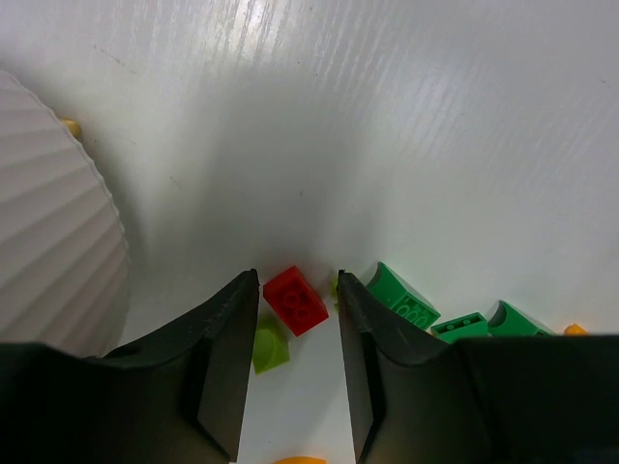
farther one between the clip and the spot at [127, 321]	not in this picture
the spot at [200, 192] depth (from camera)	5 in
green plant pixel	no green plant in this image
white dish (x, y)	[48, 222]
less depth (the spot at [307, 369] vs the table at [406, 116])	the table at [406, 116]
